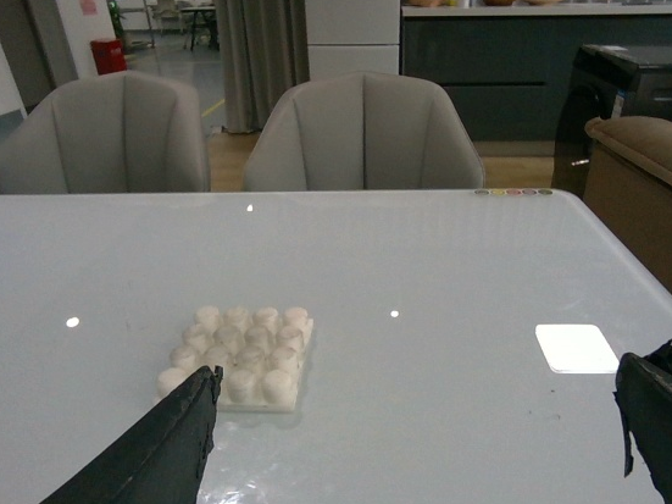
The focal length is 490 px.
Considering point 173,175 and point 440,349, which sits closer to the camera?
point 440,349

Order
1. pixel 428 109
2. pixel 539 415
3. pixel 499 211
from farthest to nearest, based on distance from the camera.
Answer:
pixel 428 109 → pixel 499 211 → pixel 539 415

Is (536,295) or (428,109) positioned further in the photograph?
(428,109)

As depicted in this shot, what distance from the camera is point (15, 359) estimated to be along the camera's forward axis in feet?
1.664

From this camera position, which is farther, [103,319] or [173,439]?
[103,319]

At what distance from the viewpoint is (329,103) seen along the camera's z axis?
3.205 feet

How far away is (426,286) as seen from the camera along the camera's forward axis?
0.614 metres

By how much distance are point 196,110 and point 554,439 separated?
89.4cm

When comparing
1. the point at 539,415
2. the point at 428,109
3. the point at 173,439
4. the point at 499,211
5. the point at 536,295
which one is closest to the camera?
the point at 173,439

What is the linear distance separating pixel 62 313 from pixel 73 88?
652 mm

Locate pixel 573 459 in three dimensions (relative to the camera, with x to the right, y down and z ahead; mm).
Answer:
(191, 167, 377)

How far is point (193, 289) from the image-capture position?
0.623 metres

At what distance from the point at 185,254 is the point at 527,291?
472 millimetres

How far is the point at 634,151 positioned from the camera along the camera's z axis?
1344 millimetres

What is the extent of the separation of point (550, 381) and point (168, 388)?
1.187ft

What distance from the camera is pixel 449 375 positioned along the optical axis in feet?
1.541

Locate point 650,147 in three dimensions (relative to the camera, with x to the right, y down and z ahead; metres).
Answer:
(0.864, -0.289, 1.293)

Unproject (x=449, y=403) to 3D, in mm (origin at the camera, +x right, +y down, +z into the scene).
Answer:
(104, 139, 438)

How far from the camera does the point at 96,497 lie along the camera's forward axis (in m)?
0.066

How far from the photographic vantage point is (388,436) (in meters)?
0.409

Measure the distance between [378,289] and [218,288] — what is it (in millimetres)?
203

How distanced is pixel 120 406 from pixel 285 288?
0.784 feet

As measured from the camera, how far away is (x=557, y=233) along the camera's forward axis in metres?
0.721
